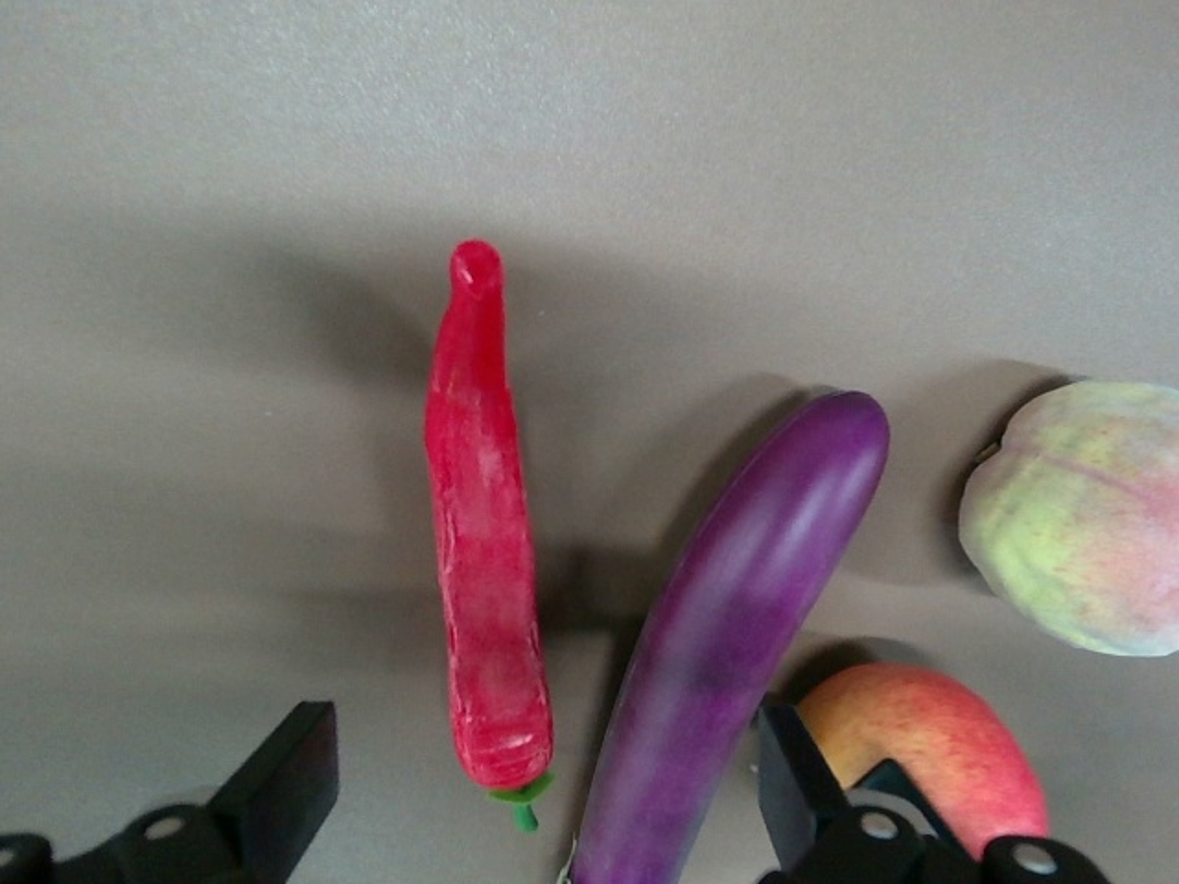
real distance the slim purple eggplant near [737, 645] to the red chili pepper near [489, 555]	7.0 cm
the red chili pepper width	2.5 cm
lens-to-red chili pepper distance	18.7 cm
